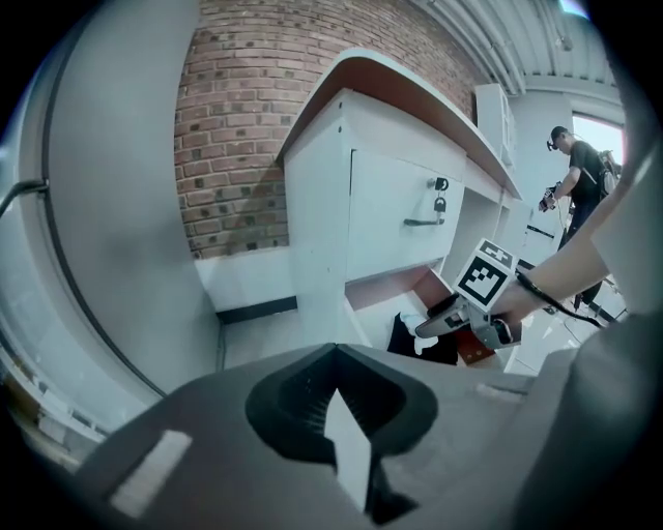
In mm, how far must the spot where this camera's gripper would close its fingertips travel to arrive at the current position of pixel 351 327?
155

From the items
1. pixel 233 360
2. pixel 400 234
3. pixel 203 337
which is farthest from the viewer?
pixel 233 360

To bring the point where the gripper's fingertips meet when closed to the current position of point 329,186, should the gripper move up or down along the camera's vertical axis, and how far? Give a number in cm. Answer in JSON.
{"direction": "up", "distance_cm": 16.5}

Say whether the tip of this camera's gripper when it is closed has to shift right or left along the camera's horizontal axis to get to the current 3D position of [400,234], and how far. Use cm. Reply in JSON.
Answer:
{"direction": "right", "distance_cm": 10.6}

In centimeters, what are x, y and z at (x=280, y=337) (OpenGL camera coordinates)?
(-26.8, -37.3, -73.5)

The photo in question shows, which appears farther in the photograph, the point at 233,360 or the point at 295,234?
the point at 233,360

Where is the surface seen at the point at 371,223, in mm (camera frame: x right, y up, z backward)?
(55, 60, -213)

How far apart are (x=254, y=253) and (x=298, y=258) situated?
29.2 centimetres

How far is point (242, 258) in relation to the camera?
0.660 metres

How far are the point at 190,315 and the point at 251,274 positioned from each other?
0.335 m

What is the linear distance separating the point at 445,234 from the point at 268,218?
648 mm

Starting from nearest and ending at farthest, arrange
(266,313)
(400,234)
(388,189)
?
(388,189) < (400,234) < (266,313)

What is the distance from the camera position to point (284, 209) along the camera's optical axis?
2.137 ft

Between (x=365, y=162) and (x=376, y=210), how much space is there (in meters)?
0.067

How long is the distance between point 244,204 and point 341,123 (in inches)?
22.69

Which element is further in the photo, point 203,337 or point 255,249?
point 255,249

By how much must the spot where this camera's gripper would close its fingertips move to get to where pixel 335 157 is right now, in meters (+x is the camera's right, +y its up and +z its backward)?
(-0.005, 0.192, -0.067)

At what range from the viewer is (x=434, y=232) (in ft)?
0.939

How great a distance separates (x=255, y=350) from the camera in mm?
647

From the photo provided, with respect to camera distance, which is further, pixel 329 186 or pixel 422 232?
pixel 422 232

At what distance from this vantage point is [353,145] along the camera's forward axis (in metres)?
0.158

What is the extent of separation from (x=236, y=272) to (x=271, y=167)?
500 millimetres

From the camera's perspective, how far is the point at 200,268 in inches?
23.06

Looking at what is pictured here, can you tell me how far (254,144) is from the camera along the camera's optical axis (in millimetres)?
484

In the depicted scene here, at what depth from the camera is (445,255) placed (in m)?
0.352

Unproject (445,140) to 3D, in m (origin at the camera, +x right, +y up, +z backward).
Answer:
(0.211, 0.234, -0.205)

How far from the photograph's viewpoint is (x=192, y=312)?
43.5cm
